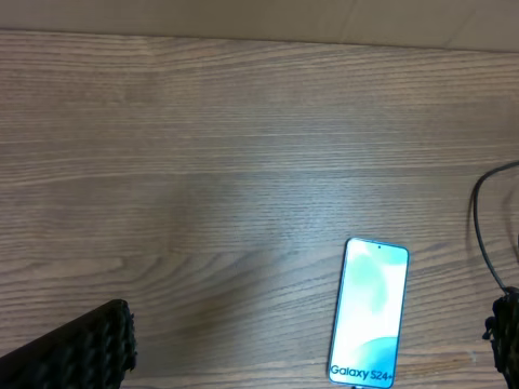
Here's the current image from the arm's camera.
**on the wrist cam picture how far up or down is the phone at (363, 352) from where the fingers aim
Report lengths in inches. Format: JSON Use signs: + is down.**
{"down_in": 10}

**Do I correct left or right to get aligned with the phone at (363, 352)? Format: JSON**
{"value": "right"}

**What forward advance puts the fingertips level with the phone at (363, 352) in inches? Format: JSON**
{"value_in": 8}

